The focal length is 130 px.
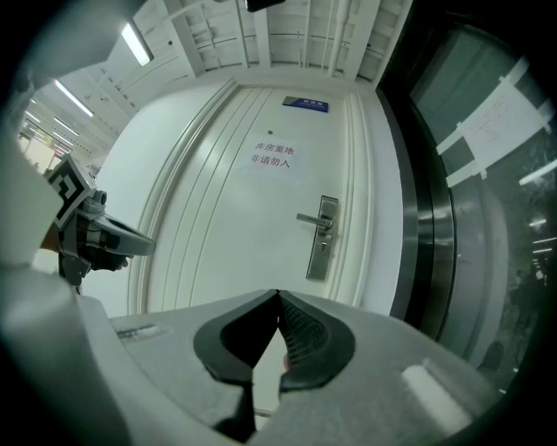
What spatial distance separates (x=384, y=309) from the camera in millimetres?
376

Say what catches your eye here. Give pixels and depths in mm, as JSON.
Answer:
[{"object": "lock plate", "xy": [324, 237], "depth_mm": 476}]

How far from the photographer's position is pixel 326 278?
1.455 feet

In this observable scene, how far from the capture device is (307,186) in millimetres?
533

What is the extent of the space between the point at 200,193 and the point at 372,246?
75.2cm

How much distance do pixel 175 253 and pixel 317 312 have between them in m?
0.659

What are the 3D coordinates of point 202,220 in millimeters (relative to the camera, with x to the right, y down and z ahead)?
(-336, -4, 520)

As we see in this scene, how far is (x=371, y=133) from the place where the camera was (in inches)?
21.69

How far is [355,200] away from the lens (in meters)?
0.470

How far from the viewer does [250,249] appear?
1.601 feet

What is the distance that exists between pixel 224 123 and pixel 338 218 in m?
0.827

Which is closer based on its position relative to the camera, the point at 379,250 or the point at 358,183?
the point at 379,250

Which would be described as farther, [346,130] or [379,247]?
[346,130]

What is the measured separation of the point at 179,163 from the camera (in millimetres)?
557

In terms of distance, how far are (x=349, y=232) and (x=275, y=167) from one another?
40.7 cm

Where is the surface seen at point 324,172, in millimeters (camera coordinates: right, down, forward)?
(196, -217, 545)

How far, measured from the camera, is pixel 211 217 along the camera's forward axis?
0.522 m
